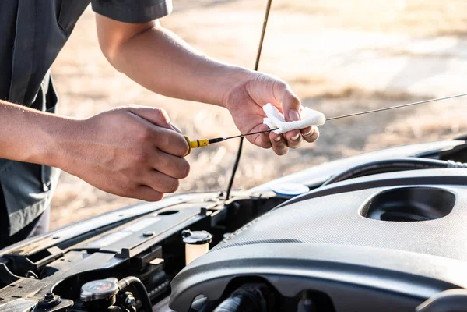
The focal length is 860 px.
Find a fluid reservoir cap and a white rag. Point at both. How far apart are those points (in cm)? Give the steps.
Fluid reservoir cap: pixel (289, 189), depth ≈ 137.6 cm
White rag: pixel (291, 125), depth ≈ 118.5 cm
Difference across the image ≈ 9.5 cm
Depth difference = 137.6 − 118.5 = 19.1 cm
Total distance = √(difference across the image² + depth difference²) = √(9.5² + 19.1²) = 21.3 cm
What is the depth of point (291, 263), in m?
0.937
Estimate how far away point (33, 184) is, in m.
1.460
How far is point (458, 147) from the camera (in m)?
1.606
